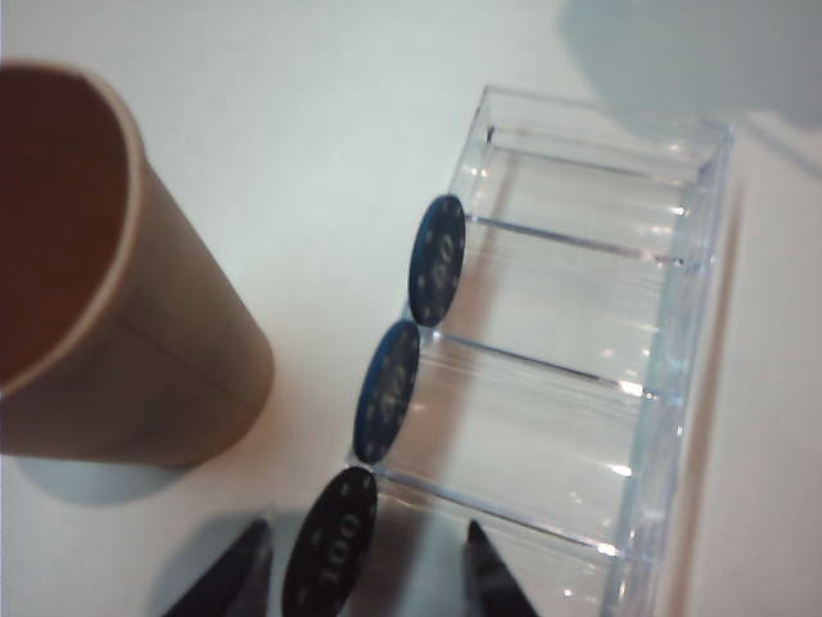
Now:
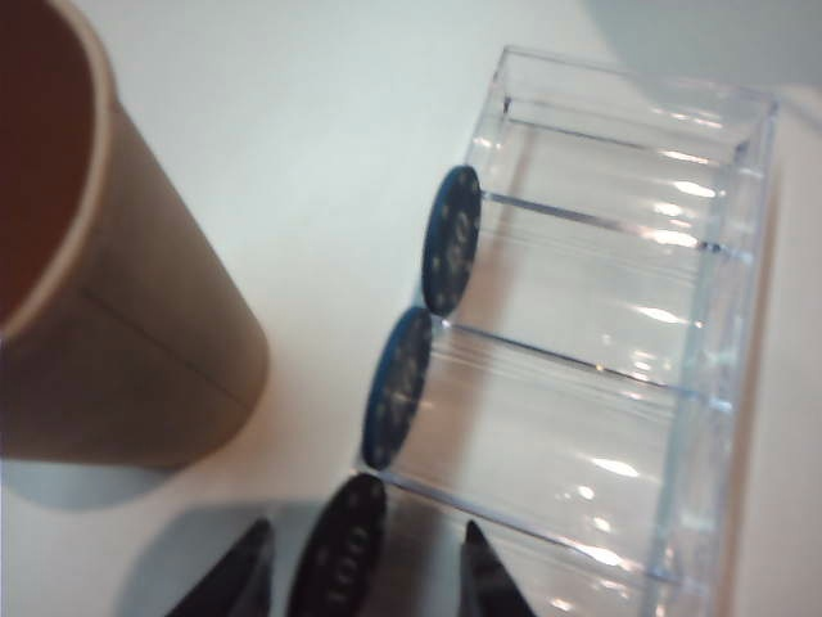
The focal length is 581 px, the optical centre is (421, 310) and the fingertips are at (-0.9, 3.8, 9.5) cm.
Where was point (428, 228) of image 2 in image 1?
[413, 251]
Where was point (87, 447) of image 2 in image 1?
[111, 449]
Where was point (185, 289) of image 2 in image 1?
[200, 312]
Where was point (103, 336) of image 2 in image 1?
[131, 355]
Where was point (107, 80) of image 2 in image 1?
[138, 148]
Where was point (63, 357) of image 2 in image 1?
[98, 373]
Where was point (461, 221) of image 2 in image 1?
[446, 243]
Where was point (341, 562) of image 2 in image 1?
[334, 544]
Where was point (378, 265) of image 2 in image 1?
[372, 281]
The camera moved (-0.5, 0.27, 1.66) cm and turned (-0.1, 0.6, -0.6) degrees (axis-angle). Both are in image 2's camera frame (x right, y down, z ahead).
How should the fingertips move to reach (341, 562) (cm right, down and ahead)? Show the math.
In image 1: (334, 544)
Lens distortion: small
With the camera's turn undone = (334, 544) rotated by (0.1, -0.6, 0.6) degrees = (325, 542)
Parallax in y = 542 - 562 = -20 px
Pixels from centre = 542 - 310 = 232 px
Depth = (focal length * move down - pixels from centre * move ahead) / parallax = (581 * 0.27 - 232 * 1.66) / (-20) = (156.87 - 385.12) / (-20) = -228.25 / (-20) = 11.4 cm
Right of the camera = (x - centre x) * depth / focal length = (341 - 421) * 11.4 / 581 = -1.6 cm
Down from the camera = (y - centre y) * depth / focal length = (562 - 310) * 11.4 / 581 = 4.9 cm
From the fingertips = (right, down, depth) - fingertips = (-1.6, 4.9, 11.4) - (-0.9, 3.8, 9.5) = (-0.7, 1.1, 1.9) cm
If I closed now, would that point be between the fingertips? no
